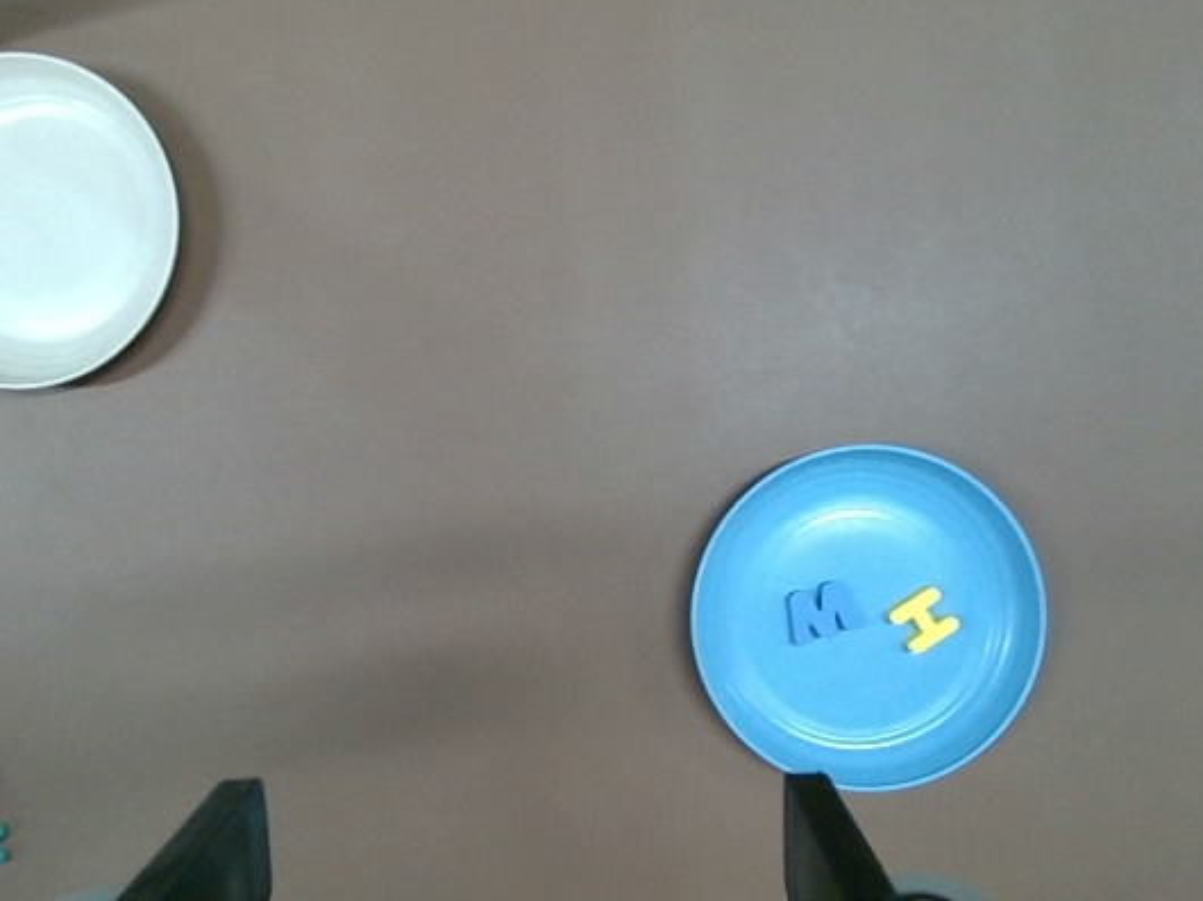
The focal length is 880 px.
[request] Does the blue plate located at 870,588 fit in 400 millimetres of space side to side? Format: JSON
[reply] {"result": true}
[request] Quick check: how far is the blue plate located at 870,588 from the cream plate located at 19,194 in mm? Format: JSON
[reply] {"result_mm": 567}
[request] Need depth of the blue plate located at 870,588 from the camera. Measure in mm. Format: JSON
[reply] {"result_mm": 511}
